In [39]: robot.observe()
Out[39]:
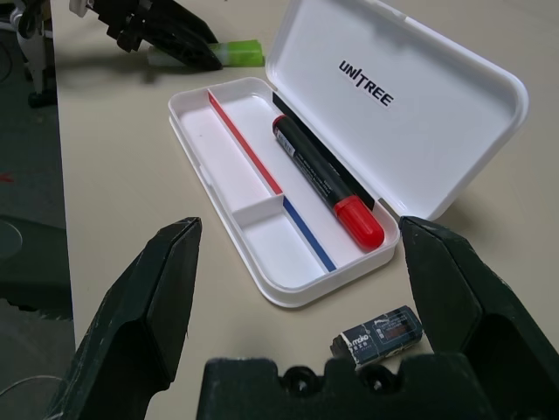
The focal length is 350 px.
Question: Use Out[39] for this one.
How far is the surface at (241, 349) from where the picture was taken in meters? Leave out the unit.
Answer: 0.164

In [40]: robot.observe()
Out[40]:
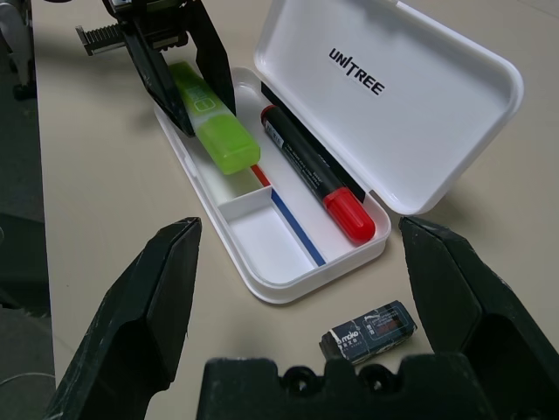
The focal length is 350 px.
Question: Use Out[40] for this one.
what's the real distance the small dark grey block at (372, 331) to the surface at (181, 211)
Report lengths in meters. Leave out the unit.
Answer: 0.124

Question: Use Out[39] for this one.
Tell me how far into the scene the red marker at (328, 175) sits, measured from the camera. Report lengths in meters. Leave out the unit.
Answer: 0.221

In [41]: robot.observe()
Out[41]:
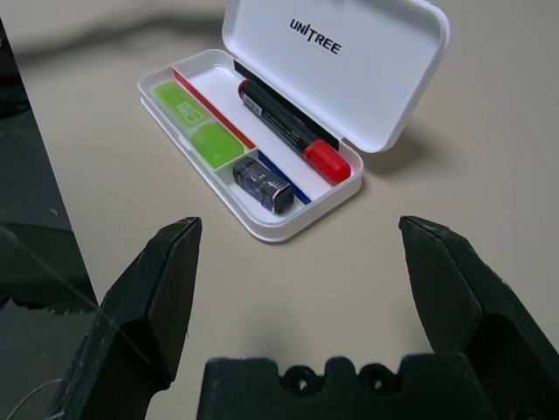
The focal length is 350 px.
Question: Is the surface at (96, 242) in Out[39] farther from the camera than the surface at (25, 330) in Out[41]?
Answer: No.

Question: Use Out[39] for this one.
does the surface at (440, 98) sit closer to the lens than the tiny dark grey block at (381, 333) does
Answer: No.

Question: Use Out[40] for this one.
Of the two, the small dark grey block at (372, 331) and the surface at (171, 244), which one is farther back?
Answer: small dark grey block at (372, 331)

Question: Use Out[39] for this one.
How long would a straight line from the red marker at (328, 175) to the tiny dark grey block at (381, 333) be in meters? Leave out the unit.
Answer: 0.102

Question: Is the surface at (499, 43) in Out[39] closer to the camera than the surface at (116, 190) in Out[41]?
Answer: No.

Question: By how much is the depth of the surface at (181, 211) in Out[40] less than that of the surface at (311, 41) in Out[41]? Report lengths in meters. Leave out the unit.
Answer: 0.044

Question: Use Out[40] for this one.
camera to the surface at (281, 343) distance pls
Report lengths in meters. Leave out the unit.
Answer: 0.160

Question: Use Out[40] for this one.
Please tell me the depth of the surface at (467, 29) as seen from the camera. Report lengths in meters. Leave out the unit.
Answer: 0.395

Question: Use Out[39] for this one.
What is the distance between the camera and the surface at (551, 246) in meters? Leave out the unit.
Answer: 0.209

